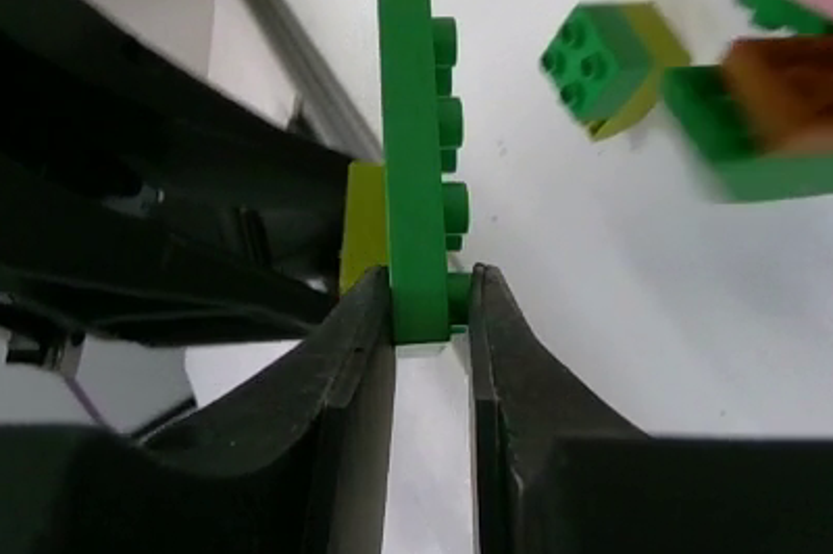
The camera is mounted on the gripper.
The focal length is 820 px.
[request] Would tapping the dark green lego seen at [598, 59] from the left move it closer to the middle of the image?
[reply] no
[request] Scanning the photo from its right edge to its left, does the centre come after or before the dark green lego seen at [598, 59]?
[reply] after
